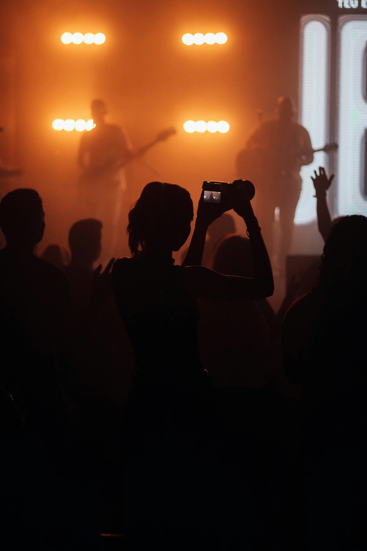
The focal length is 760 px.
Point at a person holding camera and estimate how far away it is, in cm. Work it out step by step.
Pixel: (175, 366)
Endpoints: (164, 547), (184, 189)
Apparent size = sqrt((184 - 164)^2 + (547 - 189)^2) = 359 px
Real size: about 139.8 cm
Depth = focal length * real size / apparent size = 760 * 139.8 / 359 = 296.0 cm
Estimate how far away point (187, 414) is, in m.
2.962
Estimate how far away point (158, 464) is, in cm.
297.5
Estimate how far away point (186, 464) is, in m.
2.980
